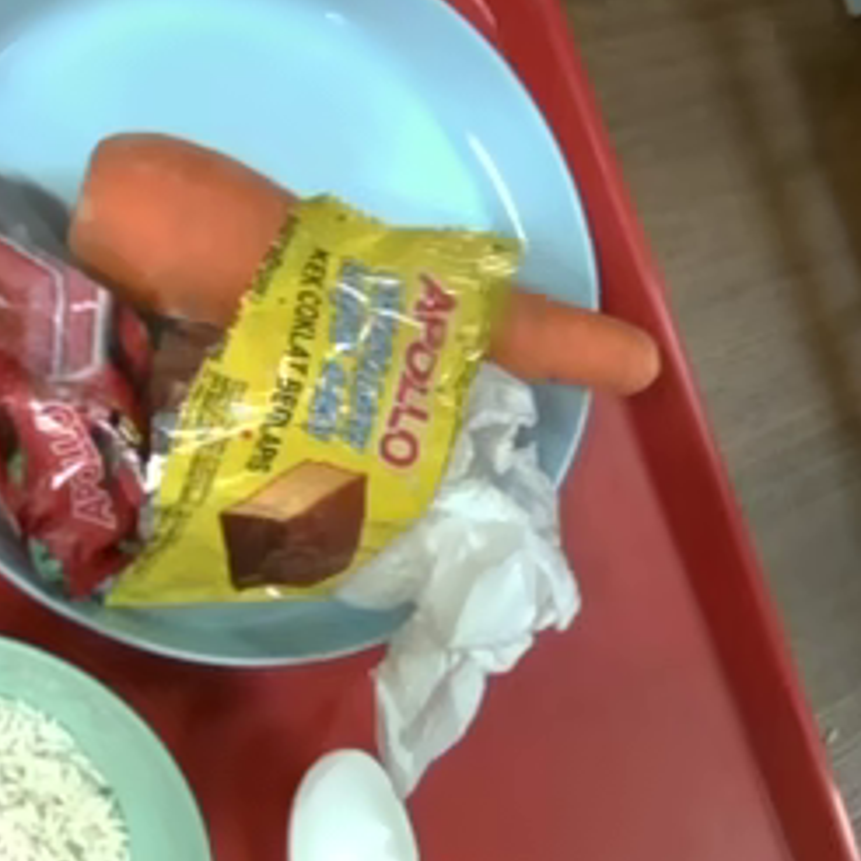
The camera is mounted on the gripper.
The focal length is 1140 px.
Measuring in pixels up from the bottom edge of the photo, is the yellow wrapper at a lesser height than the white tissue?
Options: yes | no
no
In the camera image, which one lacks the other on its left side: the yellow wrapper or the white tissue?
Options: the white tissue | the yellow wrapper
the yellow wrapper
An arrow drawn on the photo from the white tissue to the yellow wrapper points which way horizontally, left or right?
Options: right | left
left
